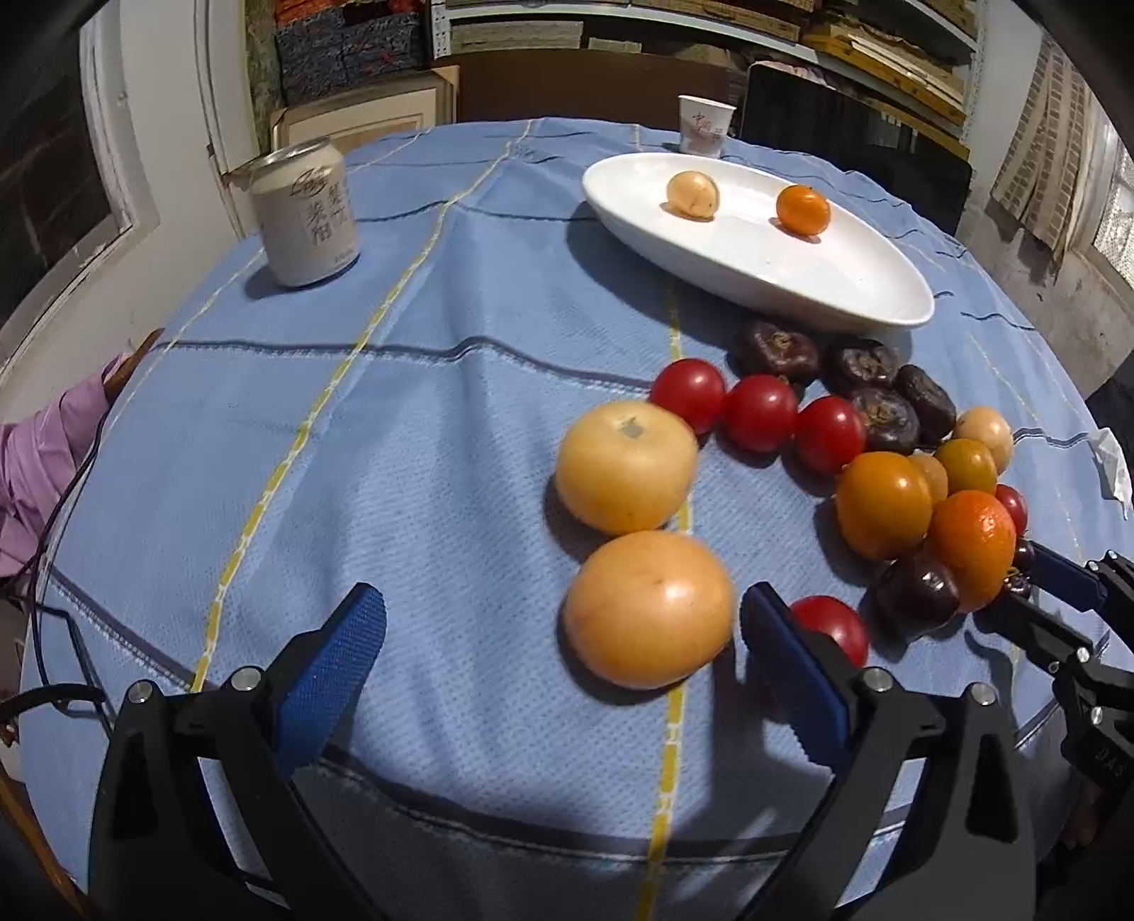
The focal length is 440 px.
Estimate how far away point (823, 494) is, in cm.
14.8
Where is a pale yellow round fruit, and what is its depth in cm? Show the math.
Position in the image: (628, 458)
Opposite edges: (563, 440), (688, 493)
Apparent size = √((688 − 563)² + (493 − 440)²) = 136 px
True size ≈ 3.9 cm
Depth = focal length × true size ÷ apparent size = 440 × 3.9 ÷ 136 = 12.6 cm
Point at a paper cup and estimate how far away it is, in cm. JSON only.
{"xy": [706, 120], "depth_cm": 38.6}
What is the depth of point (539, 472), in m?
0.148
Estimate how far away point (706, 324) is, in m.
0.207
